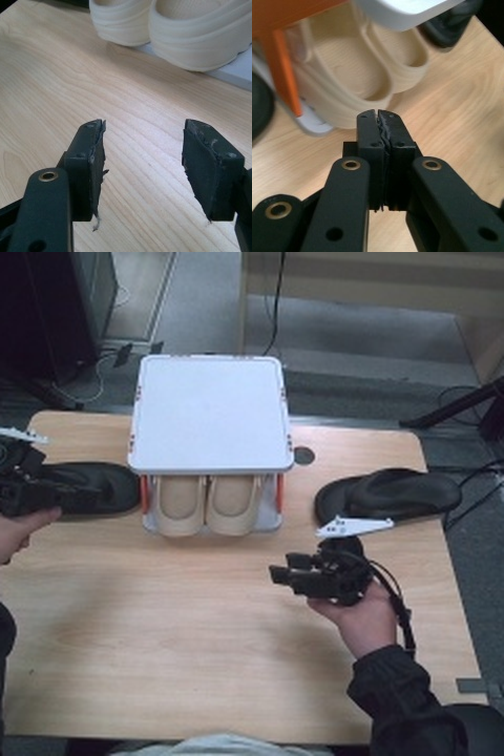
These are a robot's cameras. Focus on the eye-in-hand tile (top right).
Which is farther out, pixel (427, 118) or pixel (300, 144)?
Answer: In terms of distance to the camera, between pixel (427, 118) and pixel (300, 144) the larger belongs to pixel (427, 118).
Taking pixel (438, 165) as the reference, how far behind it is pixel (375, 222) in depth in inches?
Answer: Relative to the camera, pixel (375, 222) is deeper than pixel (438, 165) by 6.5 in.
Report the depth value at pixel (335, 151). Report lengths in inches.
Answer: Along the camera's viewing axis, pixel (335, 151) is 10.0 in out.
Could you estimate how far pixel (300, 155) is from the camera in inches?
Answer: Pixel (300, 155) is at a depth of 9.2 in.
